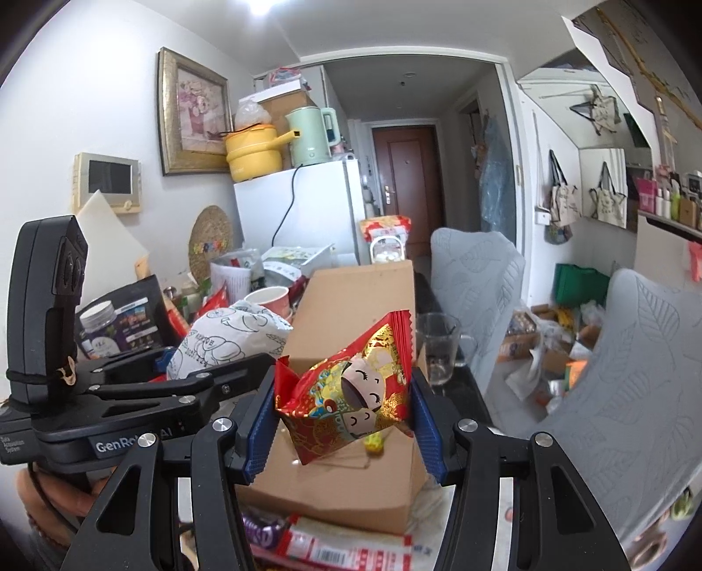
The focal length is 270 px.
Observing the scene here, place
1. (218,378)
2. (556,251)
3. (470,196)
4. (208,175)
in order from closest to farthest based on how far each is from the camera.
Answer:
(218,378) → (208,175) → (556,251) → (470,196)

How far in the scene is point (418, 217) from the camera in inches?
142.76

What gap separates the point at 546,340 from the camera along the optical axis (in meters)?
1.25

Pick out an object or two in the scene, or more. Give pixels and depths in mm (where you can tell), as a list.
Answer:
- red-and-gold foil pack (351, 386): 90 mm
- box (351, 475): 300 mm
- clear glass cup (439, 347)

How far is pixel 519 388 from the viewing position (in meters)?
1.23

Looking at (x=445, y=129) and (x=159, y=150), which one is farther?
(x=445, y=129)

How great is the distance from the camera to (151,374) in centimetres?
14.7

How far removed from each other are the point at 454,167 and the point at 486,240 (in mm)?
2878

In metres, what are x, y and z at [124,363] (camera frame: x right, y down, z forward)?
(-0.141, 0.041, 0.126)

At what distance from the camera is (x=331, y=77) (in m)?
1.51

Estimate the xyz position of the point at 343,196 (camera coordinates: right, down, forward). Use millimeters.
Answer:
(-7, -385, 954)

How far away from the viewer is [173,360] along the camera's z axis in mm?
147

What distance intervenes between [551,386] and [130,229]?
5.724 ft

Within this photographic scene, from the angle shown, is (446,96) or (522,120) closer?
(522,120)

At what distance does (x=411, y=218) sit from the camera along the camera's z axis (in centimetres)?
364.2

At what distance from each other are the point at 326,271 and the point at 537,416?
128.9cm

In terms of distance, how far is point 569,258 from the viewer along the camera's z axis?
4.941ft

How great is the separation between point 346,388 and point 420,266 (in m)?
3.32
